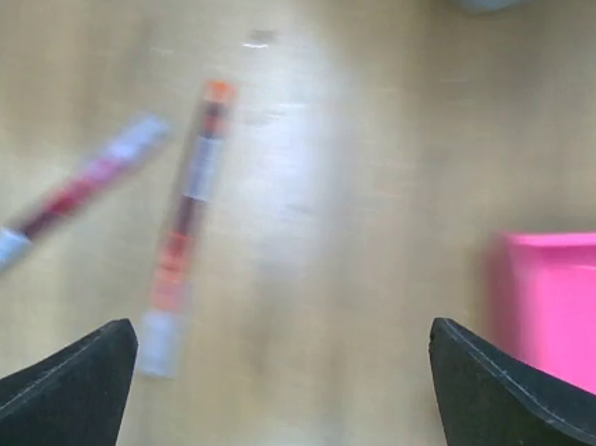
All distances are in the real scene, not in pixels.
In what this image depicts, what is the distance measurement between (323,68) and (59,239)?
15.2 cm

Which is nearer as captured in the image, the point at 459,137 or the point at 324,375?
the point at 324,375

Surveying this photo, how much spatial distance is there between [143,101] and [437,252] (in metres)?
0.163

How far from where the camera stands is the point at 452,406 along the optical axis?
0.127 metres

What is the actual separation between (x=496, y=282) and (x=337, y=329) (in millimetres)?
81

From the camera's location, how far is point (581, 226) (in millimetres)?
282

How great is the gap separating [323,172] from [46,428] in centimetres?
19.6

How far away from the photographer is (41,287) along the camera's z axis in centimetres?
25.4

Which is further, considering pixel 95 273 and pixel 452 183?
pixel 452 183

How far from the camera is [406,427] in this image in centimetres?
26.1

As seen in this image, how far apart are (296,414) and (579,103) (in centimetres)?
21.8

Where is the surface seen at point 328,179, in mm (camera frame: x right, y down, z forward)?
(15, -21, 273)

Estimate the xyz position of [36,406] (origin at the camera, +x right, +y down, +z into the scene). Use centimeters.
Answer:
(-4.6, 3.2, 9.3)

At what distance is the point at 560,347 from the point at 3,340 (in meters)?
0.269

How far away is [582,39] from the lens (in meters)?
0.296

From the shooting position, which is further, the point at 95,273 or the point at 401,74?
the point at 401,74

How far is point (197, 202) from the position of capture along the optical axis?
26.6 cm

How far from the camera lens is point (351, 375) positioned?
0.262 m

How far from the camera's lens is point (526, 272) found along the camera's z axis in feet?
0.761

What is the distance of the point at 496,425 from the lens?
99 mm

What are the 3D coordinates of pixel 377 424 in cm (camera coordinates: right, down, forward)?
(3.9, 9.8, 26.0)
